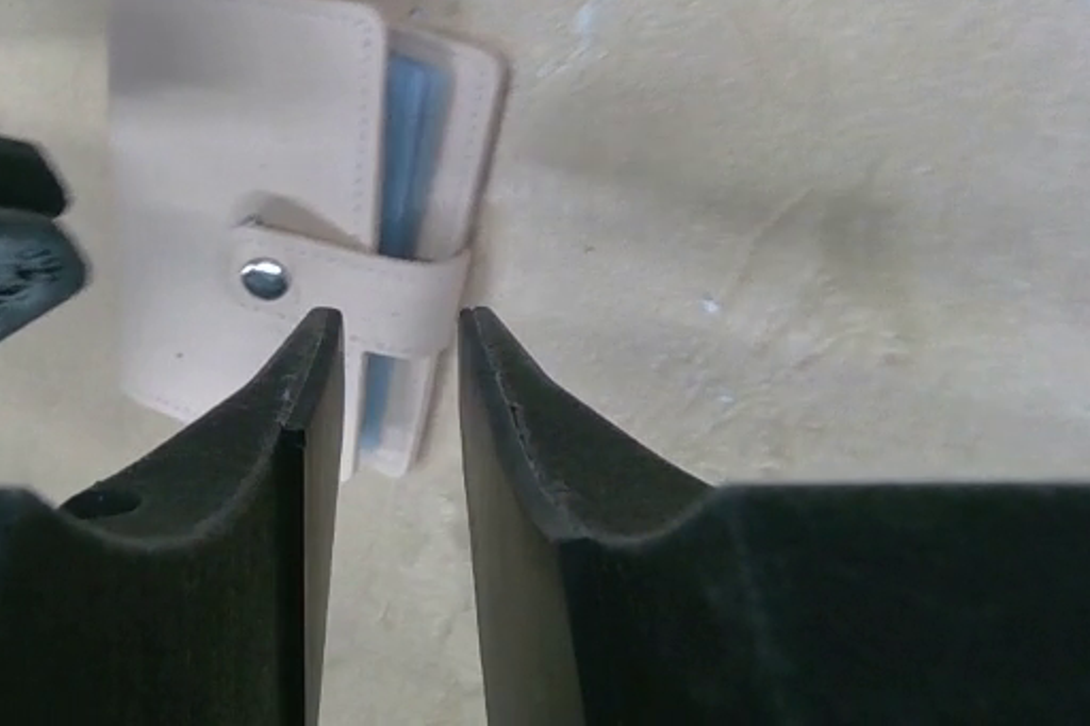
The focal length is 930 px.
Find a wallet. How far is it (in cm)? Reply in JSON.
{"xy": [301, 113], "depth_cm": 18.2}
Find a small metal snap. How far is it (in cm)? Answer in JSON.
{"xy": [262, 273], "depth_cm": 19.5}
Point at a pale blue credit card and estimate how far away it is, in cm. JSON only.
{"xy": [414, 77], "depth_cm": 18.0}
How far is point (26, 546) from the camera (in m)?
0.04
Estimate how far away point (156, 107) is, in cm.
19.5
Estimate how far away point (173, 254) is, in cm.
20.6
